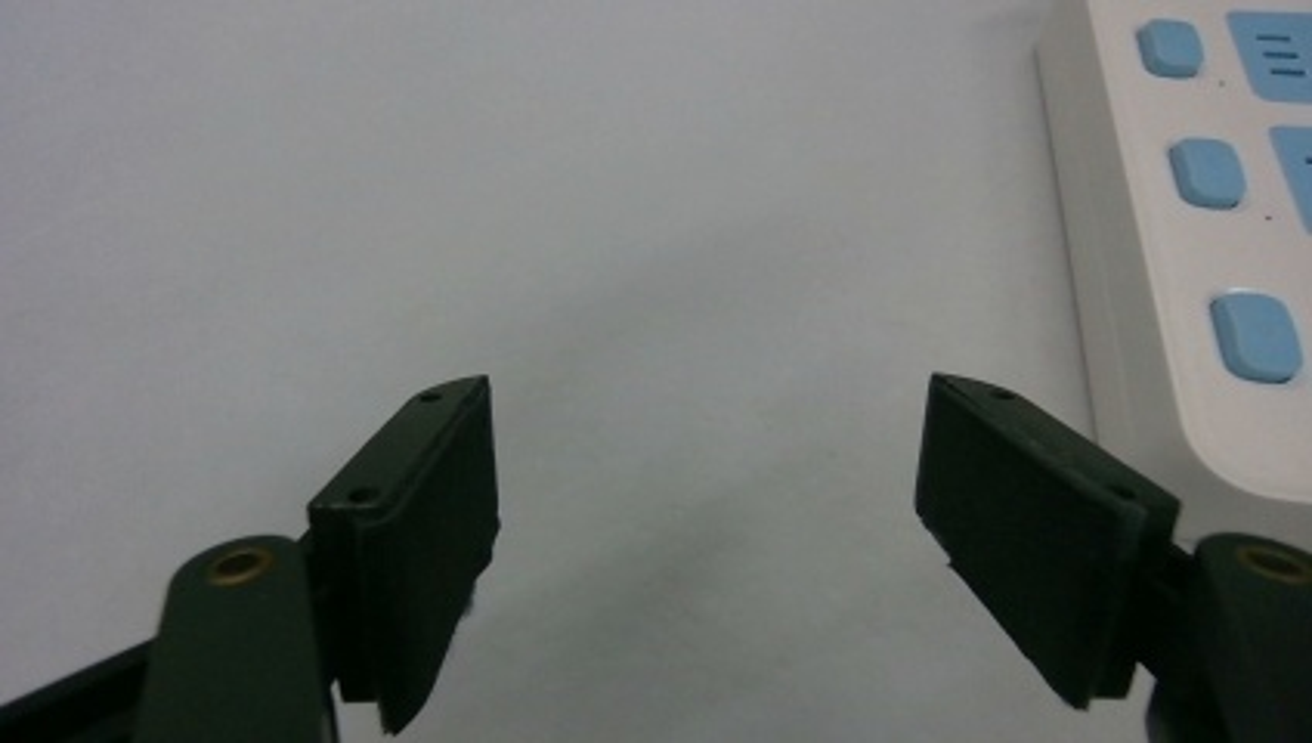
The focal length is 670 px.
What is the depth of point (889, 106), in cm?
20.2
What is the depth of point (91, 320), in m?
0.178
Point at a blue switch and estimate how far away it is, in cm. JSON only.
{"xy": [1251, 317], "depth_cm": 13.0}
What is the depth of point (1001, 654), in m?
0.129
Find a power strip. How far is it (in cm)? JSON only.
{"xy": [1177, 75], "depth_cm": 16.2}
